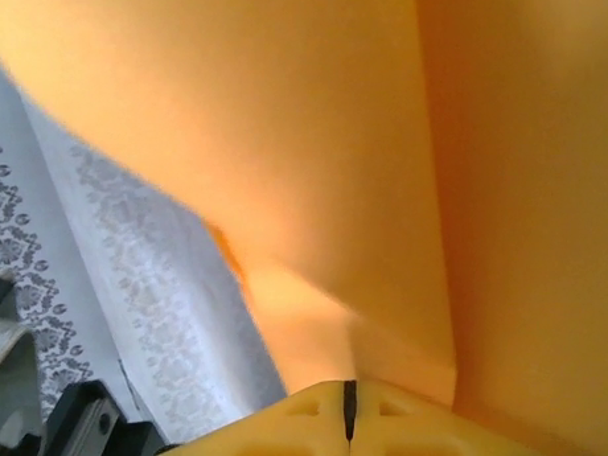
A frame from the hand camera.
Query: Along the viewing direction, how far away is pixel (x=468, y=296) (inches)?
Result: About 2.9in.
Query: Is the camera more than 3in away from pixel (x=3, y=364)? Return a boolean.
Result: True
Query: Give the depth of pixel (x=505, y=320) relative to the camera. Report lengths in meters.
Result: Approximately 0.068m.
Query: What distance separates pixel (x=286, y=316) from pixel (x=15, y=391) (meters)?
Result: 0.061m
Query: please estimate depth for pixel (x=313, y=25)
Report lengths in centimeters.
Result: It's 7.2cm away.
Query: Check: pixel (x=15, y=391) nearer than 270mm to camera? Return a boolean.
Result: True
